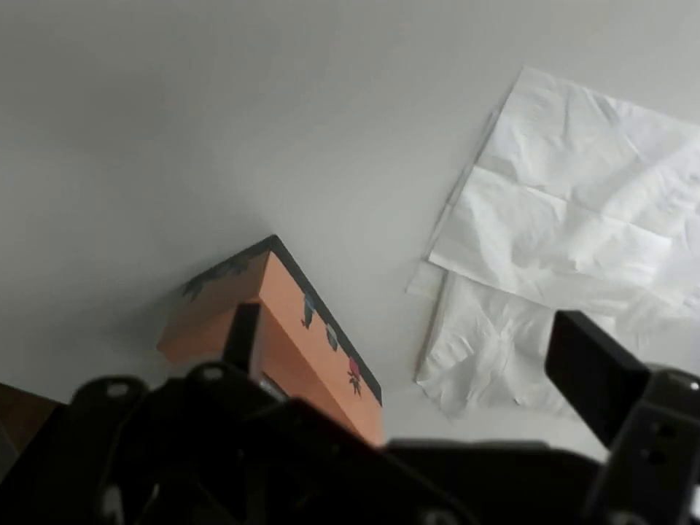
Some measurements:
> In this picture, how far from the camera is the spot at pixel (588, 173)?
525 mm.
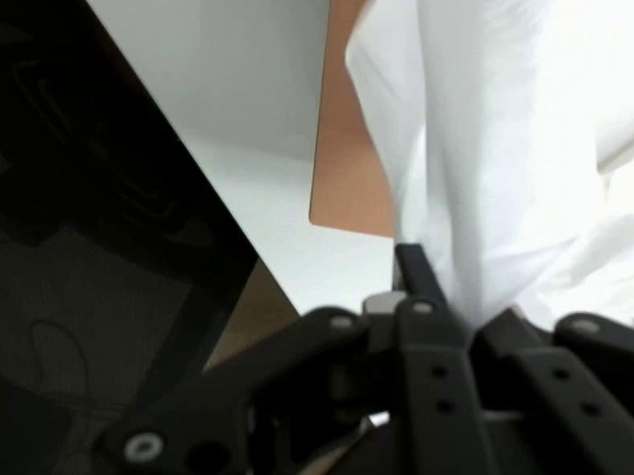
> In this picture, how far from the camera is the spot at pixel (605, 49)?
386 mm.
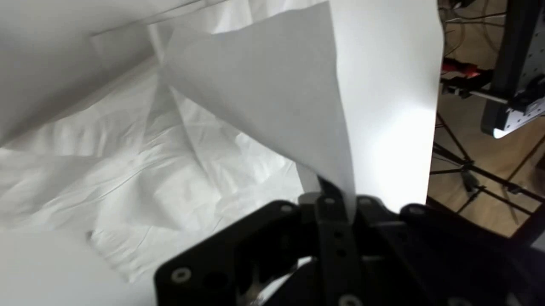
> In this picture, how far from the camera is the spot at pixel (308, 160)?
146 mm.
